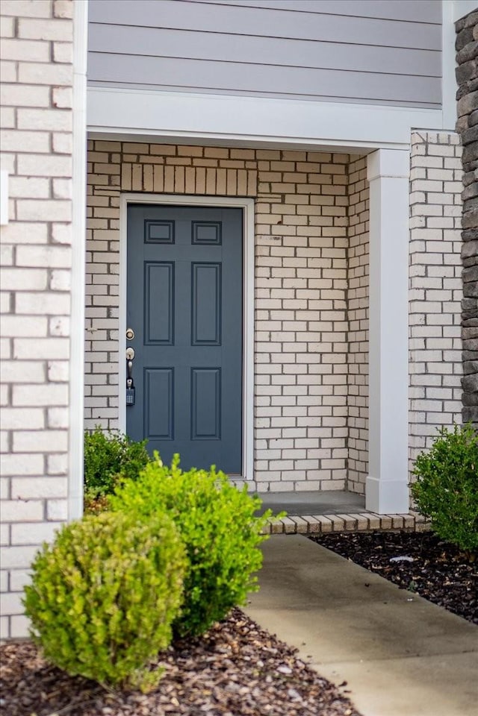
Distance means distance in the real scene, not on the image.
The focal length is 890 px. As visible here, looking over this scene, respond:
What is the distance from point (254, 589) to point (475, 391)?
3.39 meters

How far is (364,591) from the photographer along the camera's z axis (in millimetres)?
4648

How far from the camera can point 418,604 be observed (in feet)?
14.5

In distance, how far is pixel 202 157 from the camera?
23.5 ft

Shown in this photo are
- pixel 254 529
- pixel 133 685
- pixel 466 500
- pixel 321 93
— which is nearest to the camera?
pixel 133 685

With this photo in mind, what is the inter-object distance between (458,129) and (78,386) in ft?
13.6

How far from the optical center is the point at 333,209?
747 cm

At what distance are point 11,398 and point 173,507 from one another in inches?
30.3

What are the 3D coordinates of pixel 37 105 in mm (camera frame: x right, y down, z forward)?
(-810, -1018, 3568)

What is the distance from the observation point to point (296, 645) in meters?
3.71

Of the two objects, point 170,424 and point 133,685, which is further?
point 170,424

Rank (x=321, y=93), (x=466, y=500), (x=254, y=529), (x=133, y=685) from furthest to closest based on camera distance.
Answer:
(x=321, y=93), (x=466, y=500), (x=254, y=529), (x=133, y=685)

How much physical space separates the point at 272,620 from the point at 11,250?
2029mm

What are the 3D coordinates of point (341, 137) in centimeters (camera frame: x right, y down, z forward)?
(73, -157, 629)

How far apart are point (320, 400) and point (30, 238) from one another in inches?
167

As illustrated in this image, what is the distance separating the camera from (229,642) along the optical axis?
357 cm

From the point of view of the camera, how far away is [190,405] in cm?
718

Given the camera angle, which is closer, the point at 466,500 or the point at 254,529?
the point at 254,529

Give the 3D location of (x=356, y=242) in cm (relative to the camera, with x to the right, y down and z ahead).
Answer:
(97, -95, 732)

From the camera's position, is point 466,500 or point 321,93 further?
point 321,93

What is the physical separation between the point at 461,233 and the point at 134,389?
9.13 ft

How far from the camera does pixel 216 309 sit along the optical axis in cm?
725

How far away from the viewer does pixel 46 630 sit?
2791 millimetres
